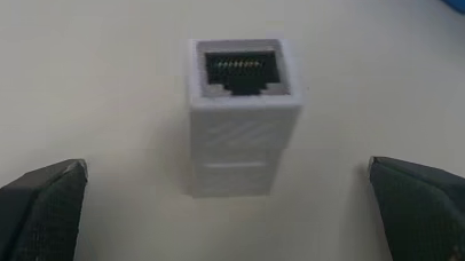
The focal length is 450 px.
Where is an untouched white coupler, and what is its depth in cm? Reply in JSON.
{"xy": [243, 115], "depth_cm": 8.2}
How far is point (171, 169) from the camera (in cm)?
10.7
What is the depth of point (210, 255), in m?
0.097
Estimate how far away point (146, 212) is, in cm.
10.1
